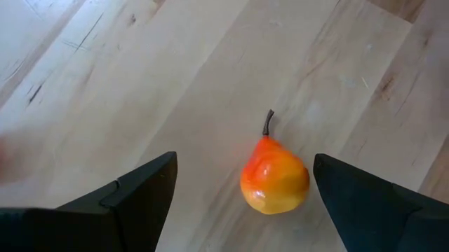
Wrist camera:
lateral delta fingertips to the orange pear
Right by 0.4 inches.
